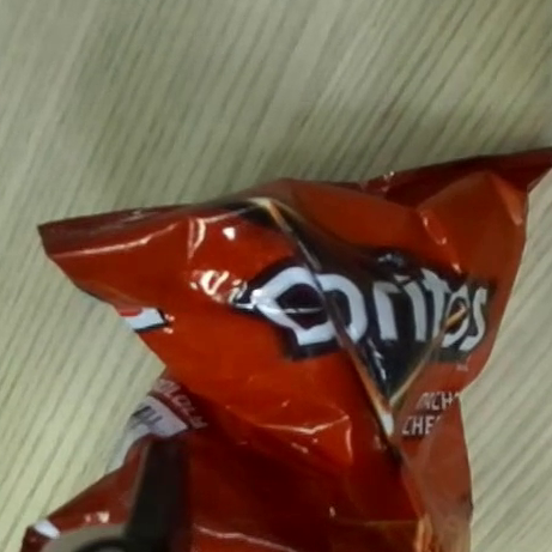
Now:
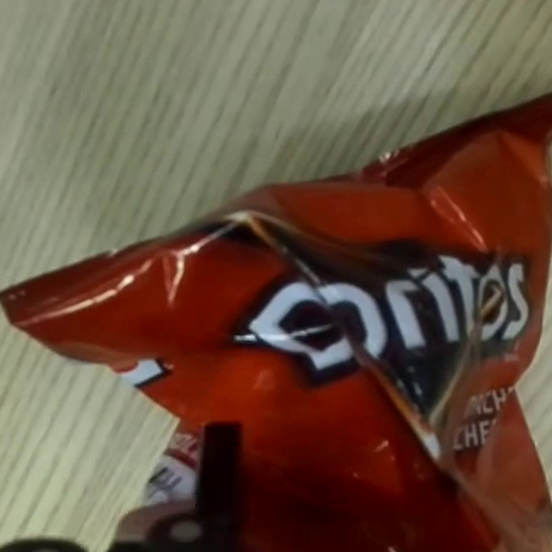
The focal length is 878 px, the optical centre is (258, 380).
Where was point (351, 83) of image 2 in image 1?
[322, 119]
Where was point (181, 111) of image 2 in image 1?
[173, 140]
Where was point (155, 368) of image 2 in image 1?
moved
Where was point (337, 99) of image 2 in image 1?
[309, 133]
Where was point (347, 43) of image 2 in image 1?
[319, 86]
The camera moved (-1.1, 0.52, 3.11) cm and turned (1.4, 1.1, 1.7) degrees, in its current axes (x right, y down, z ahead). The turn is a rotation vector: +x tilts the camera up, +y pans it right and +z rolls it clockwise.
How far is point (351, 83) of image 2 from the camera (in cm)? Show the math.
Same point in image 1: (322, 119)
Lens distortion: small
With the camera's turn undone = (322, 119) rotated by (-1.4, -1.1, -1.7) degrees = (297, 141)
Shift in y = 141 - 83 = 58 px
Pixels from centre = 141 - 380 = -239 px
Depth = (focal length · move down - pixels from centre · move ahead) / shift = (878 · 0.52 - (-239) · 3.11) / 58 = (456.56 - (-743.29)) / 58 = 1199.85 / 58 = 20.7 cm
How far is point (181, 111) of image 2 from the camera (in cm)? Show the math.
Same point in image 1: (173, 140)
Lens distortion: small
With the camera's turn undone = (173, 140) rotated by (-1.4, -1.1, -1.7) degrees = (150, 165)
Shift in y = 165 - 111 = 54 px
Pixels from centre = 165 - 380 = -215 px
Depth = (focal length · move down - pixels from centre · move ahead) / shift = (878 · 0.52 - (-215) · 3.11) / 54 = (456.56 - (-668.65)) / 54 = 1125.21 / 54 = 20.8 cm
